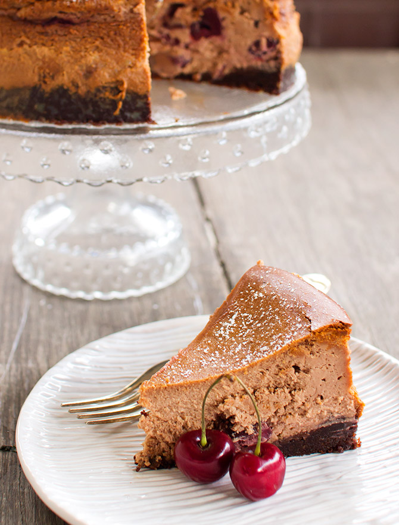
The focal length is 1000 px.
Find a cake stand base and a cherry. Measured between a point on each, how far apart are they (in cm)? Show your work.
Cake stand base: pixel (100, 244), depth ≈ 65.5 cm
Cherry: pixel (204, 450), depth ≈ 43.2 cm
Difference in the image plane ≈ 11.4 cm
Depth difference = 65.5 − 43.2 = 22.3 cm
Distance = √(difference in the image plane² + depth difference²) = √(11.4² + 22.3²) = 25.0 cm
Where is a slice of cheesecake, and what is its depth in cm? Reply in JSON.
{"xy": [269, 365], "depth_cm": 45.4}
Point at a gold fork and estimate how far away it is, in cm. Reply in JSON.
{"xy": [130, 392], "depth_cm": 49.0}
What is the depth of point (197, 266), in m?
0.659
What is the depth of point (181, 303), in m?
0.616
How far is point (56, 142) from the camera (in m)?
0.514
